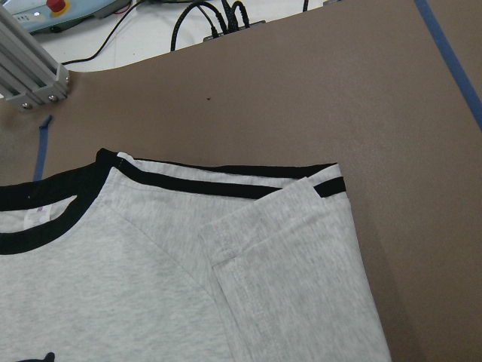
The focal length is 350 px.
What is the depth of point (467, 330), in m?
0.214
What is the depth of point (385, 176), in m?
0.269
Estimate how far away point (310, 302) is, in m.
0.239
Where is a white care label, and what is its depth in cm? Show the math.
Position in the image: (35, 216)
Endpoints: (23, 220), (50, 211)
Size in the image = sqrt((50 - 23)^2 + (220 - 211)^2) = 28 px
Physical size ≈ 2.8 cm
Depth = focal length * physical size / size in the image = 350 * 2.8 / 28 = 35.0 cm
